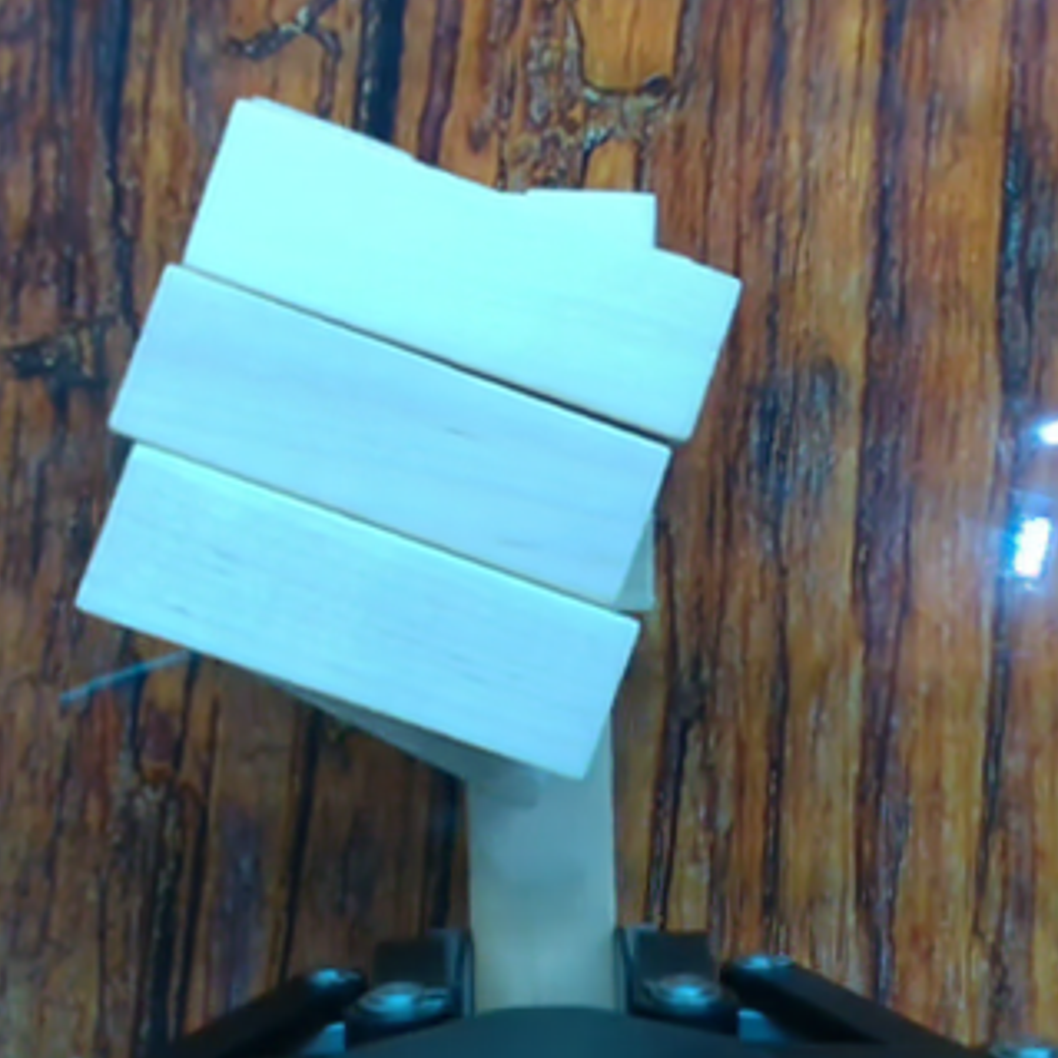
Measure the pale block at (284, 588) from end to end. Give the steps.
Real span ~ 7.6 cm
Edges: (102, 524), (612, 705)
Span in pixels = sqrt((612 - 102)**2 + (705 - 524)**2) = 541 px
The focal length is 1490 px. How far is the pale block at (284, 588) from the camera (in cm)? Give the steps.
Depth = focal length * real span / span in pixels = 1490 * 7.6 / 541 = 20.9 cm
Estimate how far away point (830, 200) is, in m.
0.304
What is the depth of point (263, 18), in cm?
29.5
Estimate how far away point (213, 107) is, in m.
0.295
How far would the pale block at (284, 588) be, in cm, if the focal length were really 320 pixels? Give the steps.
Depth = focal length * real span / span in pixels = 320 * 7.6 / 541 = 4.5 cm
